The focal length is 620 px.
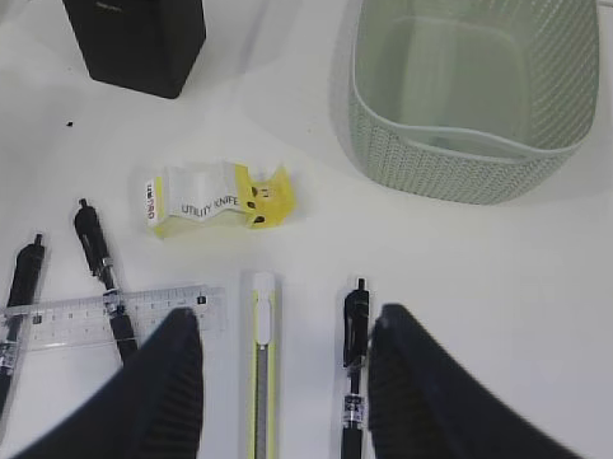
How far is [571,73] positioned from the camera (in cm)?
43.2

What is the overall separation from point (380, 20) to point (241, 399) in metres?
0.316

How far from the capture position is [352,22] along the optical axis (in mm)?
525

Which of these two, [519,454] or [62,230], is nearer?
[519,454]

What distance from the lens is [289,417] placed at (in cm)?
37.6

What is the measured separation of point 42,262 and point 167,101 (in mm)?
154

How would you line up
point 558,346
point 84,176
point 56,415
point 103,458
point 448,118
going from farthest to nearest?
point 448,118, point 84,176, point 558,346, point 56,415, point 103,458

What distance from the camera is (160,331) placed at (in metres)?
0.106

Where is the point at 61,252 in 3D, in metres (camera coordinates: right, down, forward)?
(-0.164, 0.015, 0.417)

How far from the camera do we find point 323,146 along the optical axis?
0.466 m

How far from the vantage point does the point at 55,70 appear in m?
0.488

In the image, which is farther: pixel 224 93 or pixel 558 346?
pixel 224 93

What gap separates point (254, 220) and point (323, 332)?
9.0 cm

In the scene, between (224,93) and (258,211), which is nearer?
(258,211)

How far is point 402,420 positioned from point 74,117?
43.3 centimetres

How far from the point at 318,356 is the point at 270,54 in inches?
9.94

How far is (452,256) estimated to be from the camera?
42.9 cm

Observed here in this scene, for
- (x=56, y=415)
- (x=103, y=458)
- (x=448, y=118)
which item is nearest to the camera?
(x=103, y=458)

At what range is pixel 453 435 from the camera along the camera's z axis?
7.7 cm

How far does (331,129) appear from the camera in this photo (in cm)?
47.3

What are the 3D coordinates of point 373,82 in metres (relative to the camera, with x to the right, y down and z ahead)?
(0.053, -0.117, 0.493)

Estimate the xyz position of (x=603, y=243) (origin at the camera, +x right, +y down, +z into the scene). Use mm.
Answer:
(203, 9, 438)

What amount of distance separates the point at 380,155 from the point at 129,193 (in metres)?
0.179
